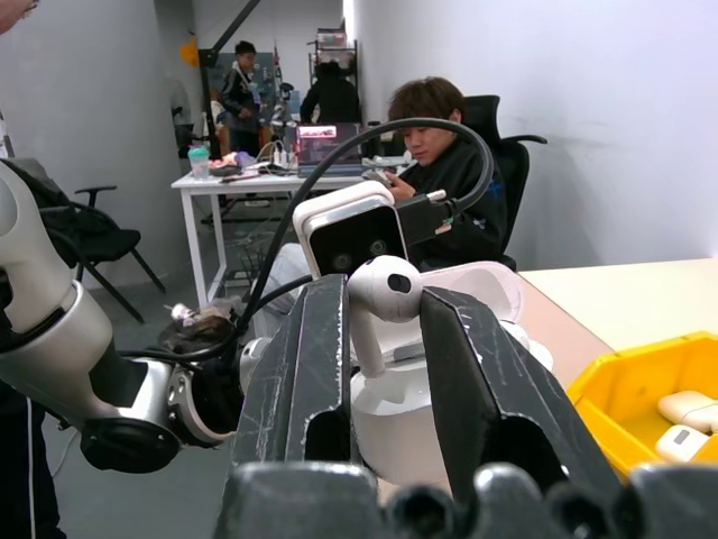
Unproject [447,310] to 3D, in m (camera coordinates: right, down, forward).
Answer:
(0.018, 0.008, 0.082)

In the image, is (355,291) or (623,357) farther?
(623,357)

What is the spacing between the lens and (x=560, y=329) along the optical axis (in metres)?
0.591

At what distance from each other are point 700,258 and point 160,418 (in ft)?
3.230

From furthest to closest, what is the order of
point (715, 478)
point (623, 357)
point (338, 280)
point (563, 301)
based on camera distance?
point (563, 301) → point (623, 357) → point (338, 280) → point (715, 478)

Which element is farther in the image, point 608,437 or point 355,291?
point 608,437

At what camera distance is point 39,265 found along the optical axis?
237 mm

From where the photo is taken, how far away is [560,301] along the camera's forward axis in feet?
2.220

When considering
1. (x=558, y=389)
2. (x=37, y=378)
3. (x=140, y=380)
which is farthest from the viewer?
(x=140, y=380)

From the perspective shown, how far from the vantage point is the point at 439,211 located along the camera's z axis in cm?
20.8

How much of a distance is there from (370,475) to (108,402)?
306mm

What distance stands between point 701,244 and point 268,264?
0.936 m

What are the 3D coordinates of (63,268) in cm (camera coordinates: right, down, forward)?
(-17.0, 0.1, 25.8)

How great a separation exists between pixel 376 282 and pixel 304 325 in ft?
0.102

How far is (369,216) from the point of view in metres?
0.191

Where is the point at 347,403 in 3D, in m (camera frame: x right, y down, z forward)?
(-0.001, 0.019, 0.061)

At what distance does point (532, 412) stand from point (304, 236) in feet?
0.486

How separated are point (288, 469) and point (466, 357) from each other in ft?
0.118

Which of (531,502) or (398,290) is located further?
(398,290)

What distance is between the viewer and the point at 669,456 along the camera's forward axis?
35.0 cm

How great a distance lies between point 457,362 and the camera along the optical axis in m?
0.074

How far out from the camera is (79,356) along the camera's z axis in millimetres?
262

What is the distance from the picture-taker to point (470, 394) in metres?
0.067
